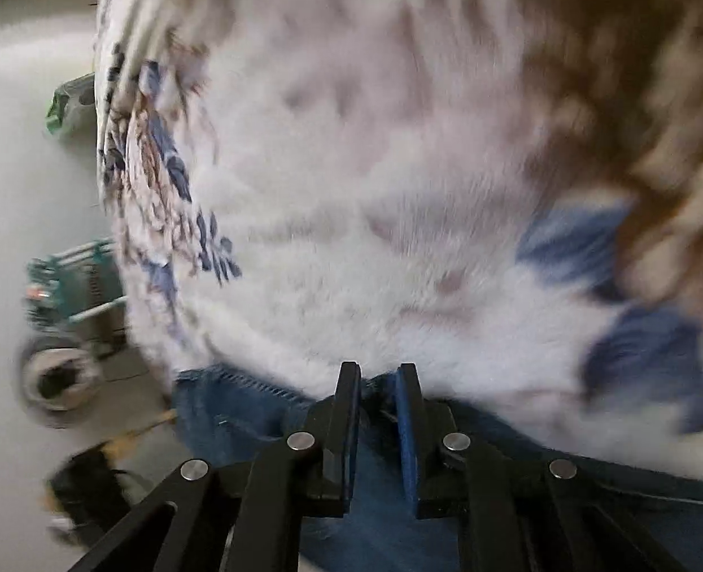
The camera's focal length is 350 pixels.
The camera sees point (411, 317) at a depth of 0.161 m.
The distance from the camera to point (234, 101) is 0.204 m.
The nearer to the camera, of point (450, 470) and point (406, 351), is point (450, 470).
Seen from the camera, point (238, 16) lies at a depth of 0.175 m.
